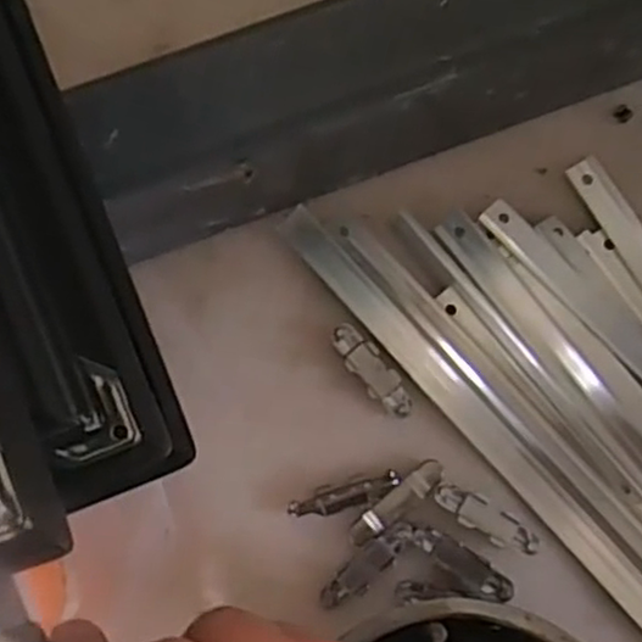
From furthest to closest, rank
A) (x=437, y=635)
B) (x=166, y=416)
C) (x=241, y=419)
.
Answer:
(x=241, y=419), (x=437, y=635), (x=166, y=416)

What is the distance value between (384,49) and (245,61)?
0.062 m

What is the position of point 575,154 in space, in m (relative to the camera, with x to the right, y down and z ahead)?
(0.143, -0.094, 0.460)

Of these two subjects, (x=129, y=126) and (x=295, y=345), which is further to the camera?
(x=295, y=345)

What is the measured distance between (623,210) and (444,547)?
0.692ft

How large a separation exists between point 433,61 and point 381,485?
212 millimetres

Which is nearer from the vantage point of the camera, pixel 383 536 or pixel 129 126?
pixel 129 126

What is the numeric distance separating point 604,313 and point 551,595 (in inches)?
6.08

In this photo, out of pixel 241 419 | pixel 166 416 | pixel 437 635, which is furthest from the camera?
pixel 241 419

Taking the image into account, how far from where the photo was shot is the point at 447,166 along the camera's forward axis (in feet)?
1.541

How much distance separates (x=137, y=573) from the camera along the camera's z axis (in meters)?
0.426

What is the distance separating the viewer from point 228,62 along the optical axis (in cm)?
37.5

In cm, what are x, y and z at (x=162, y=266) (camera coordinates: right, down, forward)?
(-8.7, -3.0, 46.5)

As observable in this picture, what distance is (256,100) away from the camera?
0.369m

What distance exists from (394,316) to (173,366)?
12.2 cm

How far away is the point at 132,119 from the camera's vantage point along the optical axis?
372 millimetres

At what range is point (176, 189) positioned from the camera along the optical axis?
380 millimetres

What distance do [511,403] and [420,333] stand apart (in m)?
0.062

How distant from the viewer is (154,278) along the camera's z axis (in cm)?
46.3

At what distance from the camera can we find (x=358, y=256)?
17.82 inches

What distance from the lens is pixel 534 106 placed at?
0.453 meters

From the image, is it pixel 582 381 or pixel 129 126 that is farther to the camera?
pixel 582 381

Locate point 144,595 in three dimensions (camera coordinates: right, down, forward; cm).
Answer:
(-9.1, 14.2, 42.4)
